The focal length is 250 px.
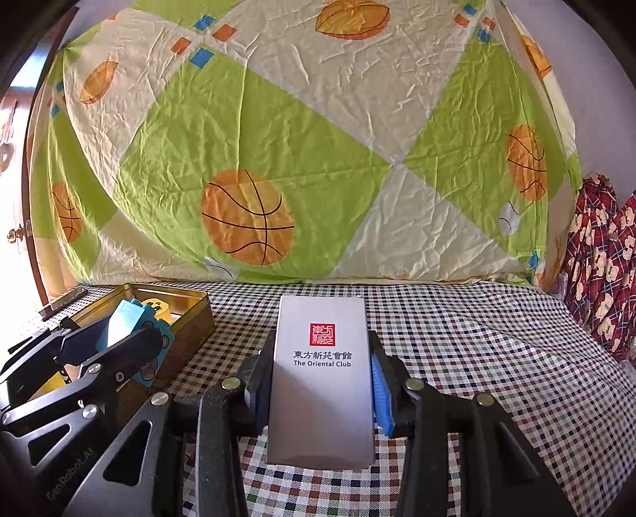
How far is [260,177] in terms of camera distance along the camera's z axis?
344 millimetres

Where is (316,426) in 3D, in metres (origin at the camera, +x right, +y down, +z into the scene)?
(-0.002, 0.057, 0.078)

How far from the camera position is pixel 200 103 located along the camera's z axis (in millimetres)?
292

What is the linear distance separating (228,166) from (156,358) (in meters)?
0.313

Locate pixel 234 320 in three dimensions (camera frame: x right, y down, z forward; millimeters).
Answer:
(-123, 67, 329)

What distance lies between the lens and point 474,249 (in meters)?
0.383

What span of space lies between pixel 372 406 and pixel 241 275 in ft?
1.255

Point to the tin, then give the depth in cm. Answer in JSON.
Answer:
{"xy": [194, 318], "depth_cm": 25.9}

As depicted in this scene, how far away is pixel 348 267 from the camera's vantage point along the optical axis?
401 mm

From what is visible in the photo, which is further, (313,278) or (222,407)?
(313,278)

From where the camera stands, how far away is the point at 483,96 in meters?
0.284

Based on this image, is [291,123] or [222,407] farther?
[291,123]

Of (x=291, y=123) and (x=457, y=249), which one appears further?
(x=457, y=249)

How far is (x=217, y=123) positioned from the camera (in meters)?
0.308

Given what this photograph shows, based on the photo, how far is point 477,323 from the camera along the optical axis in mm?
288

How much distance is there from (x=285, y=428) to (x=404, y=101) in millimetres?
426

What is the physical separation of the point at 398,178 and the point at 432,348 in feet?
0.831

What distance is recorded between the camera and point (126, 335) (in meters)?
0.097
